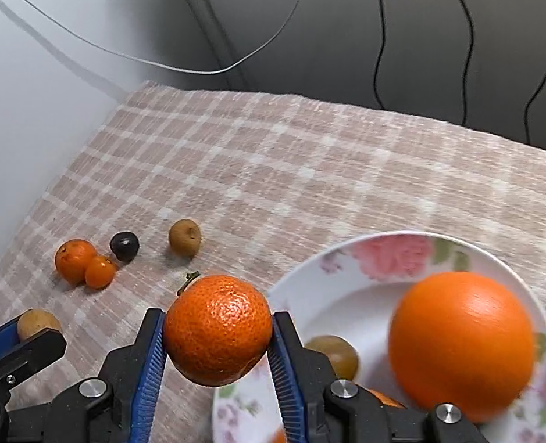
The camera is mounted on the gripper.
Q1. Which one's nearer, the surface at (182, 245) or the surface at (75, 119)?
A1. The surface at (182, 245)

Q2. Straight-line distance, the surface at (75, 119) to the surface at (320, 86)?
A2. 34.7 cm

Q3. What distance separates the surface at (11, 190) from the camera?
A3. 35.3 cm

